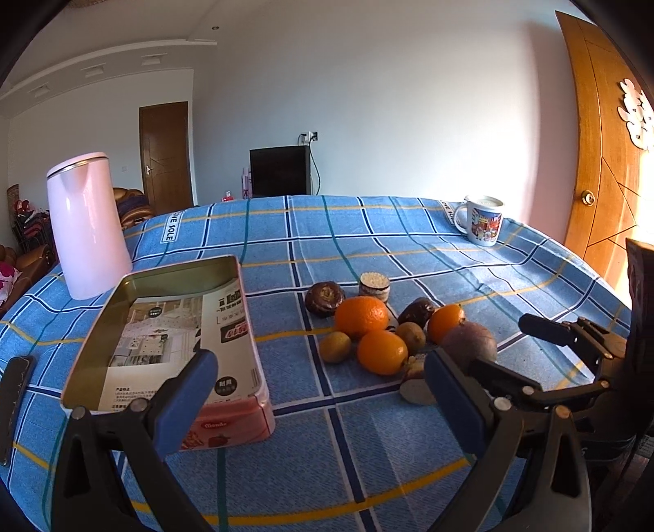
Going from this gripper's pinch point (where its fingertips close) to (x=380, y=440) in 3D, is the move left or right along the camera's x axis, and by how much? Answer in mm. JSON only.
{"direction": "right", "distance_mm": 39}

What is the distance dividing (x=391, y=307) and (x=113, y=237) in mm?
417

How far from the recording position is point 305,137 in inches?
64.88

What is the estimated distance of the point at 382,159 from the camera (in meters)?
1.328

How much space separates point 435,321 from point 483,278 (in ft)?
0.604

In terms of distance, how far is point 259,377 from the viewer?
0.128 m

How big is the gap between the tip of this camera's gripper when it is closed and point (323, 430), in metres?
0.063

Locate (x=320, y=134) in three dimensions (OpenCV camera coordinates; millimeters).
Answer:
(5, -1043, 1583)

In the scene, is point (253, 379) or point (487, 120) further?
point (487, 120)

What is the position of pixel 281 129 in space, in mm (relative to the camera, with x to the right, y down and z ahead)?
(-328, -1284, 1841)

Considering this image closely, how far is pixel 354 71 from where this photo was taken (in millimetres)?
1170

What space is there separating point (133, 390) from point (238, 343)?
107mm

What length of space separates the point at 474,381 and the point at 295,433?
116 millimetres

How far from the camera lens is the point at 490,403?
0.201 feet

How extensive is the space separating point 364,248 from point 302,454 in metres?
0.339

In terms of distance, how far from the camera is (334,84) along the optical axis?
4.316 feet

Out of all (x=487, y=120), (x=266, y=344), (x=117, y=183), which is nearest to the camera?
(x=266, y=344)

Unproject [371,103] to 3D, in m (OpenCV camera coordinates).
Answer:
(0.309, -1.062, 1.208)

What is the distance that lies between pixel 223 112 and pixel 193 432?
11.078 ft

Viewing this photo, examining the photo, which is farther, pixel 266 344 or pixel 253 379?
pixel 266 344

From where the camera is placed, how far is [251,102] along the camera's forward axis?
199.5 centimetres

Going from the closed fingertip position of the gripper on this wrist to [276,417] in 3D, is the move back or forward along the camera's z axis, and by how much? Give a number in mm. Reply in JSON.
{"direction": "forward", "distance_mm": 21}

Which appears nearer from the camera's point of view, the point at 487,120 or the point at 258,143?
the point at 487,120

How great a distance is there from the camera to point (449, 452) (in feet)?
0.383

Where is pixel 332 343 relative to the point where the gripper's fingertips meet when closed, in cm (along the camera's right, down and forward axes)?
(1.0, 1.4, 6.0)

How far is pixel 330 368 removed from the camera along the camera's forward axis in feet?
0.621

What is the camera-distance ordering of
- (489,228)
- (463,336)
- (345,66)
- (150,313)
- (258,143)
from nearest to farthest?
(463,336) < (150,313) < (489,228) < (345,66) < (258,143)
